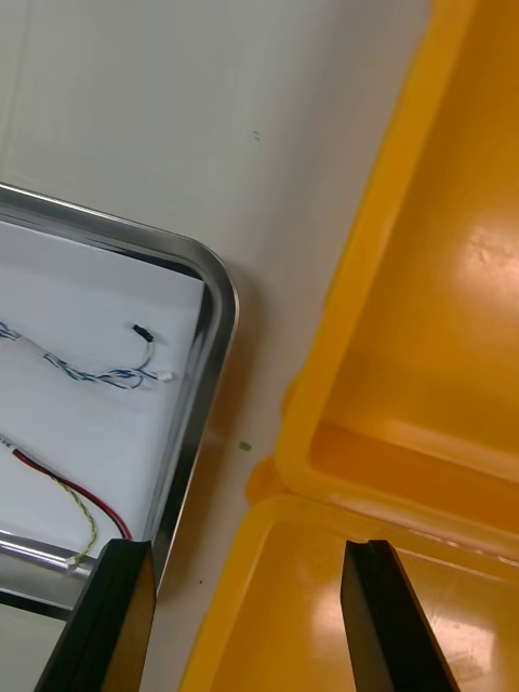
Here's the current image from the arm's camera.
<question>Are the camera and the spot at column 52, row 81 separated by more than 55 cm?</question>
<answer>no</answer>
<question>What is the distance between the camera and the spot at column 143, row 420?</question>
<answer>27.7 cm</answer>
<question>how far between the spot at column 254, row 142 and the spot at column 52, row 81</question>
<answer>12.0 cm</answer>
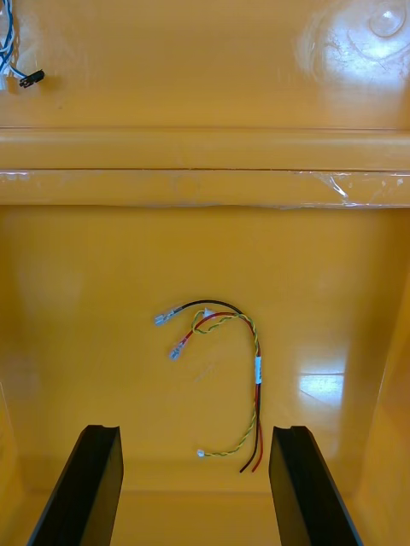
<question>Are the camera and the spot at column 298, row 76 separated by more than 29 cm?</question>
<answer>no</answer>
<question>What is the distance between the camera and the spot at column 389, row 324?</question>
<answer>24.6 cm</answer>
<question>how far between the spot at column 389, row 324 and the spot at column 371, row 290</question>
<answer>3.3 cm</answer>
